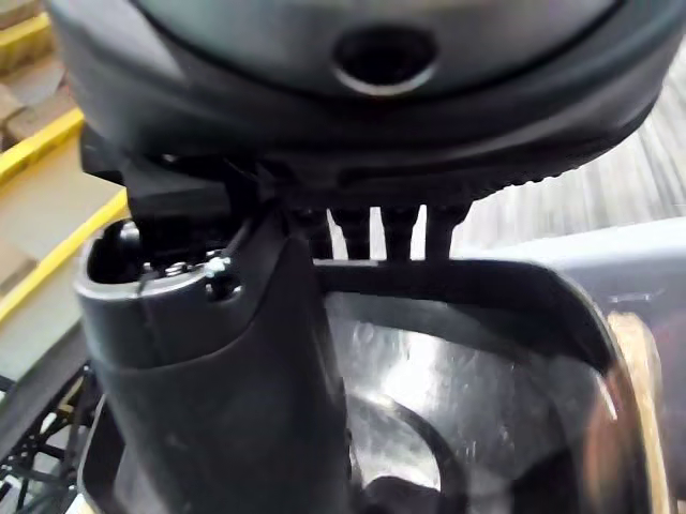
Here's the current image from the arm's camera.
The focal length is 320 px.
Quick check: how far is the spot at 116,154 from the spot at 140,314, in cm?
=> about 3.5cm
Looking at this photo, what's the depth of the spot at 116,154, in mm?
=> about 63mm
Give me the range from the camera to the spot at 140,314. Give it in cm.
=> about 4.9cm
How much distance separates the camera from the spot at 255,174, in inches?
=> about 2.5in
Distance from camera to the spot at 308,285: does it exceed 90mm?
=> no
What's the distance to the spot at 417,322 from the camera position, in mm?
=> about 135mm
